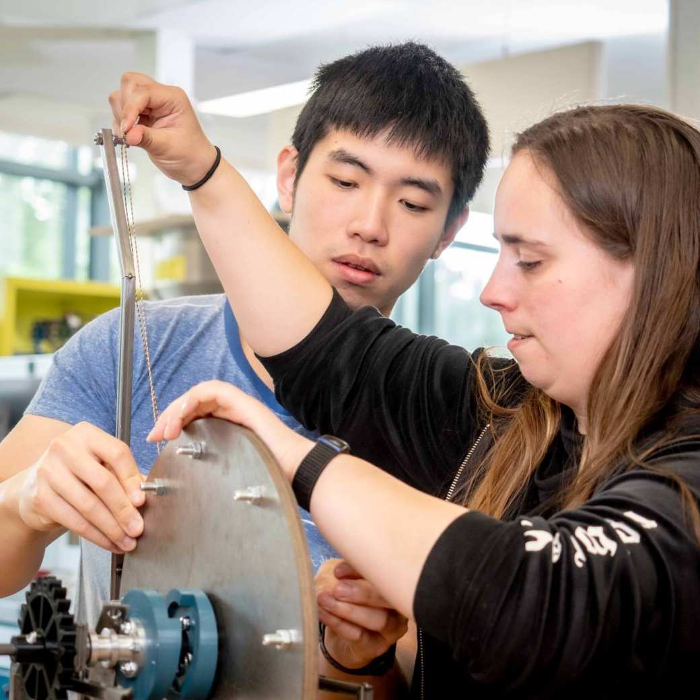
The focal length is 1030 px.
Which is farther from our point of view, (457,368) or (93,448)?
(457,368)

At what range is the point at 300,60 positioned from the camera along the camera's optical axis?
5.79 meters

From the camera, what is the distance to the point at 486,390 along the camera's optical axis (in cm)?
112

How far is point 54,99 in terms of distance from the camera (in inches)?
238

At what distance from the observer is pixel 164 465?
2.89 feet

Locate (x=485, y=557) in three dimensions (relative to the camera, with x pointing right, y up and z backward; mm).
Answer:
(90, -138, -685)

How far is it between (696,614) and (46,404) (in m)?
0.87

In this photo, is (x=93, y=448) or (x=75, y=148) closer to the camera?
(x=93, y=448)

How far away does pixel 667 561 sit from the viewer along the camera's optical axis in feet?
2.31

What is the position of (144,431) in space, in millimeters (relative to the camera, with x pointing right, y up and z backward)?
(-261, -103, -1307)

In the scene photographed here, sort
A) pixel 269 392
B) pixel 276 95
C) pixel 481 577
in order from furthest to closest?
pixel 276 95
pixel 269 392
pixel 481 577

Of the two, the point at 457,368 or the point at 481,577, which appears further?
the point at 457,368

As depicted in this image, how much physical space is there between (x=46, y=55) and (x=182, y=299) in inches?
175

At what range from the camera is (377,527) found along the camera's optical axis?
2.34 feet

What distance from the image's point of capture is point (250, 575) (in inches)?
28.3

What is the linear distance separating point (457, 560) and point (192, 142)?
0.56 m

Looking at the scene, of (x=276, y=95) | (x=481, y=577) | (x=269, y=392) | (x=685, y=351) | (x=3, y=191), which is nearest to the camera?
(x=481, y=577)

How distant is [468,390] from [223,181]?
35 cm

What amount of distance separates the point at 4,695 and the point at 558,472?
0.73m

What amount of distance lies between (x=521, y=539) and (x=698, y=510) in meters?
0.13

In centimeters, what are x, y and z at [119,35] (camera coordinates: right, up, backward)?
(-117, 160, -522)

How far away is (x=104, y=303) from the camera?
412 centimetres

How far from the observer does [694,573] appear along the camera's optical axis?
2.37 feet
